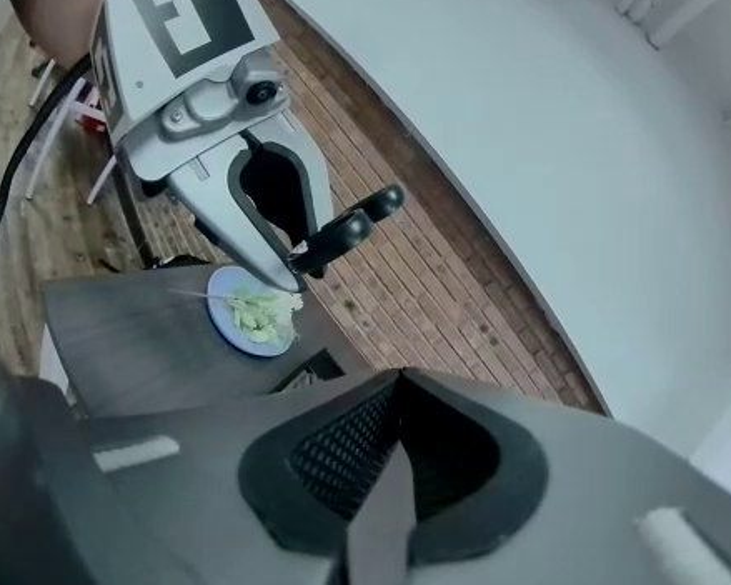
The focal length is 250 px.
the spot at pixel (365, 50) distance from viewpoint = 69.2 cm.
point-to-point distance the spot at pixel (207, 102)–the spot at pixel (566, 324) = 105.2 cm.
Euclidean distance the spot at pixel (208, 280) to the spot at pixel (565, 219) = 106.8 cm.
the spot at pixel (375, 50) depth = 68.4 cm.
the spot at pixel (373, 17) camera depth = 64.9 cm.
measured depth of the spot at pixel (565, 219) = 67.3 cm.
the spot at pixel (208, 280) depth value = 54.6 cm.
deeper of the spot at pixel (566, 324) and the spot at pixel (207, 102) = The spot at pixel (566, 324).
